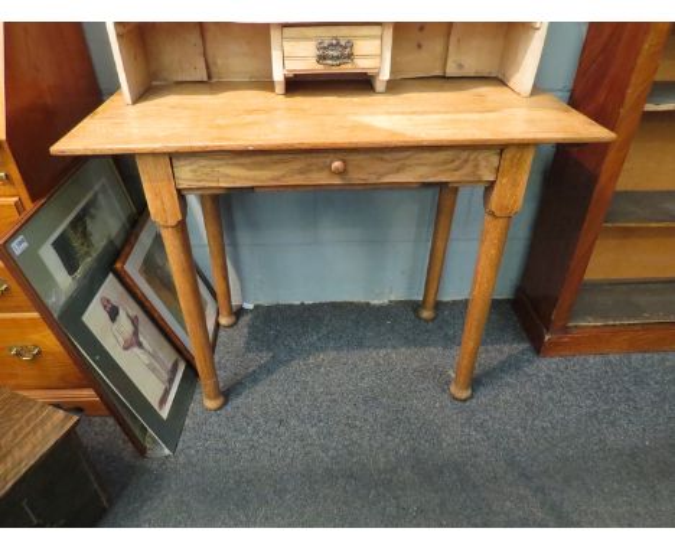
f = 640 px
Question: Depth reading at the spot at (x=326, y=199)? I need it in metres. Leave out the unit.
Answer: 1.91

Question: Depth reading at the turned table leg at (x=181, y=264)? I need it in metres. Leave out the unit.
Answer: 1.47

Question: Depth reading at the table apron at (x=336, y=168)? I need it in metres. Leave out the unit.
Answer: 1.30

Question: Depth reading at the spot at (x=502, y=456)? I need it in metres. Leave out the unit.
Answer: 1.62

